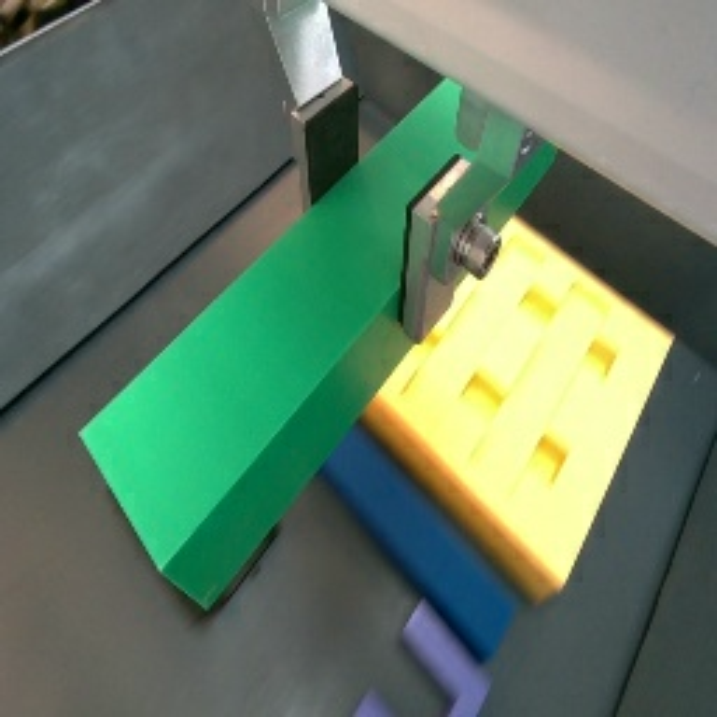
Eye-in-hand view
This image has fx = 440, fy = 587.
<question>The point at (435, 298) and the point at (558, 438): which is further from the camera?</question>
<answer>The point at (558, 438)</answer>
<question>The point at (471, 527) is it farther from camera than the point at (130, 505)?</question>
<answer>Yep</answer>
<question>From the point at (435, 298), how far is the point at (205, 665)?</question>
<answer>Approximately 12.8 inches</answer>
